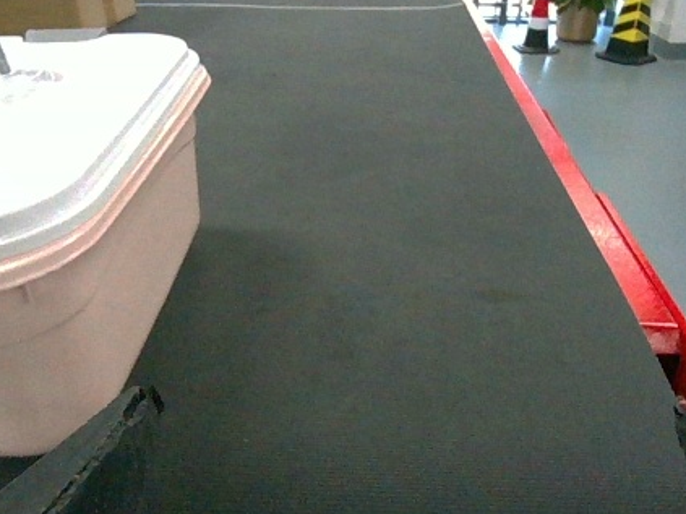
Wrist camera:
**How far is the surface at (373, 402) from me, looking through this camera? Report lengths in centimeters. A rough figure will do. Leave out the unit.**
41

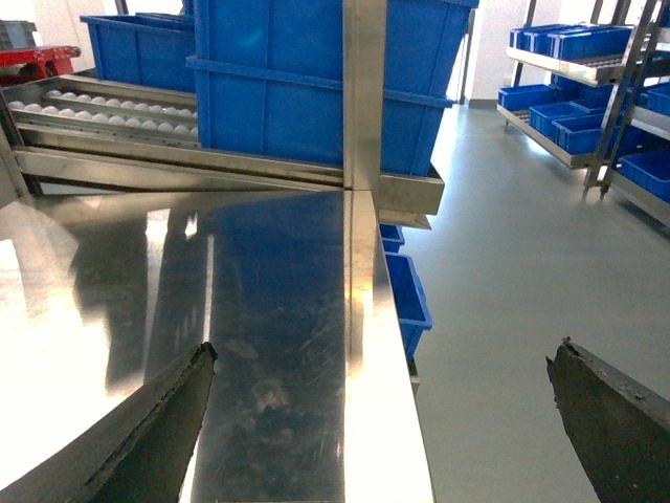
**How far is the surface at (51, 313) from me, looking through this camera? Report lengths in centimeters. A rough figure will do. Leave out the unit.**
45

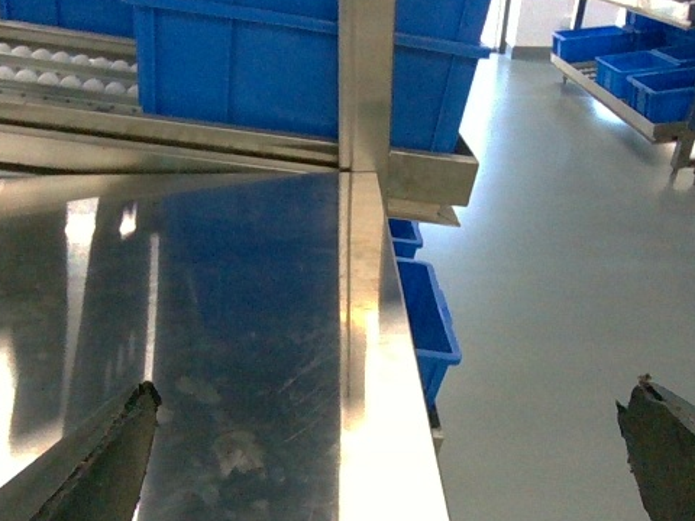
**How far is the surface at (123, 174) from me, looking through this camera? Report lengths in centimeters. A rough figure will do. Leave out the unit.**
77

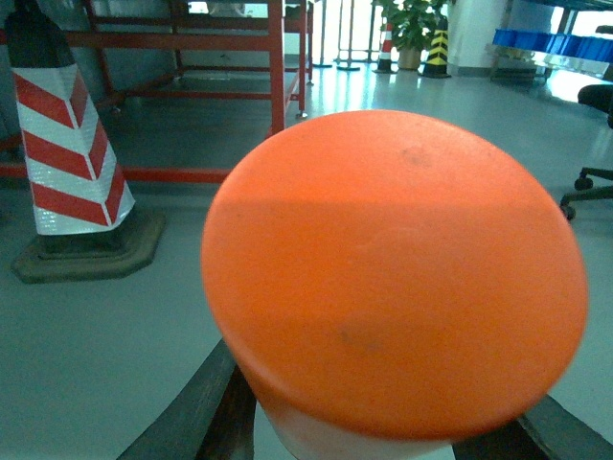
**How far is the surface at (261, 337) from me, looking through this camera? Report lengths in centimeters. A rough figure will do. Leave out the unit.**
6

